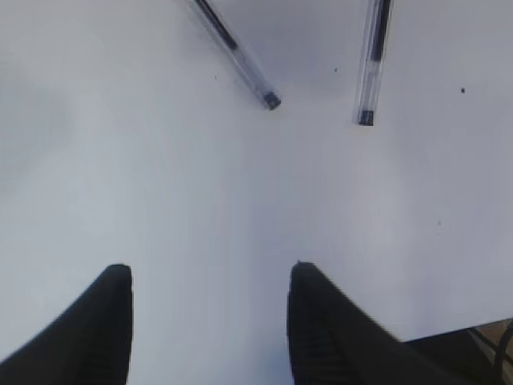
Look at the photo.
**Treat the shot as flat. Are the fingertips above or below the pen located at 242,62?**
below

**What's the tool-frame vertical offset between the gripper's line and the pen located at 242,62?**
3.4 centimetres up

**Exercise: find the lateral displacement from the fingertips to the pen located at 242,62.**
1.9 centimetres right

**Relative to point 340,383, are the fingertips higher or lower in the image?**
higher

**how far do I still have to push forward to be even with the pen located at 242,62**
17.2 centimetres

